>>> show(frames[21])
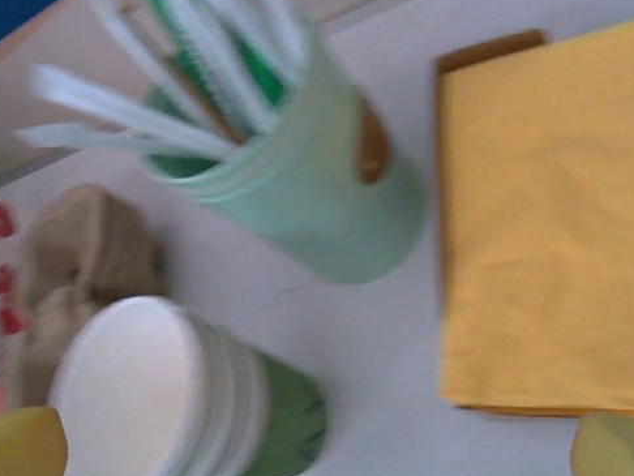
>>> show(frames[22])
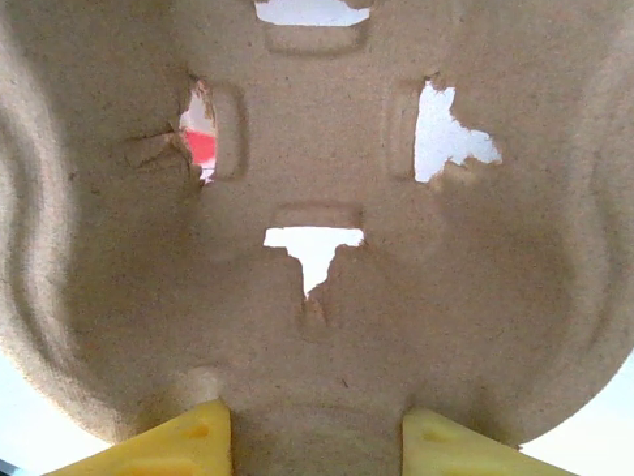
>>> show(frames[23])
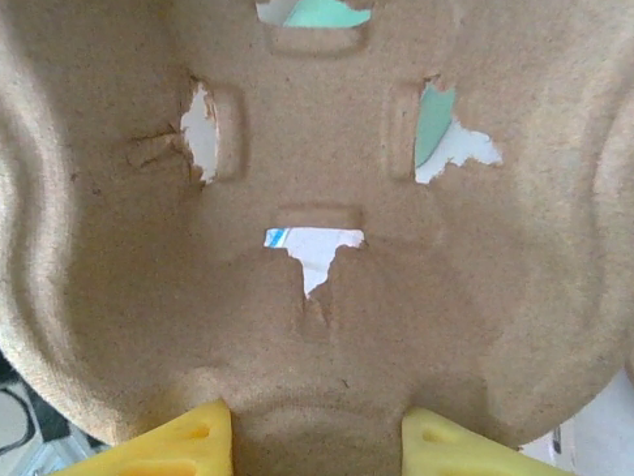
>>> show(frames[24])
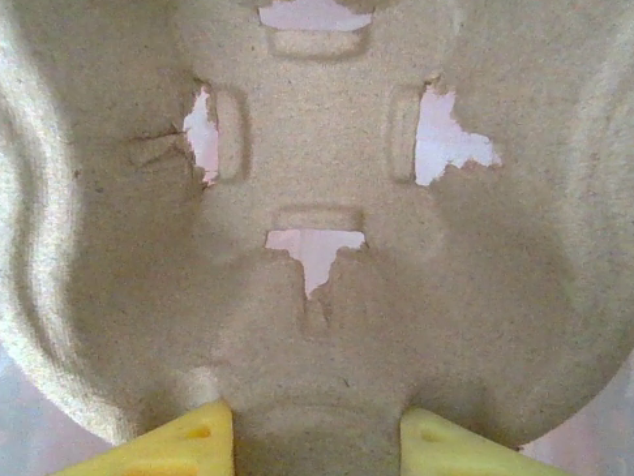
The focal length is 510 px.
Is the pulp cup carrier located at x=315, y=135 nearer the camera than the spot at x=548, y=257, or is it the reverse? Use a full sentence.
Of the pulp cup carrier located at x=315, y=135 and the spot at x=548, y=257, the lower depth value goes to the spot at x=548, y=257.
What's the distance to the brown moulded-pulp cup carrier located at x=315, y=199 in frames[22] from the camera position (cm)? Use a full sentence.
The camera depth at the brown moulded-pulp cup carrier located at x=315, y=199 in frames[22] is 11.4 cm.
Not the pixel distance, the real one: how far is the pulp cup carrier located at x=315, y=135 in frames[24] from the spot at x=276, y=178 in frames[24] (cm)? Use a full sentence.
The distance separating the pulp cup carrier located at x=315, y=135 in frames[24] and the spot at x=276, y=178 in frames[24] is roughly 1.2 cm.
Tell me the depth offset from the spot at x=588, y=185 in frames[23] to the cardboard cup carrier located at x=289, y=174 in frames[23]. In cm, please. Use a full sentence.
The range offset of the cardboard cup carrier located at x=289, y=174 in frames[23] beyond the spot at x=588, y=185 in frames[23] is 3.8 cm.
